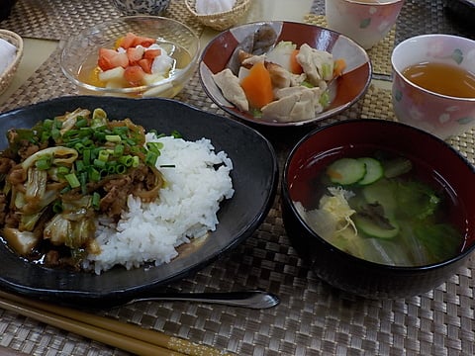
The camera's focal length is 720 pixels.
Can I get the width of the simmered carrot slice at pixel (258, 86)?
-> 25 millimeters
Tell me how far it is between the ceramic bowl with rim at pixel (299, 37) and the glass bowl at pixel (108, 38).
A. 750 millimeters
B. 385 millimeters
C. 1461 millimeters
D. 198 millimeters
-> D.
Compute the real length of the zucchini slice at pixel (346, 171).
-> 30 millimeters
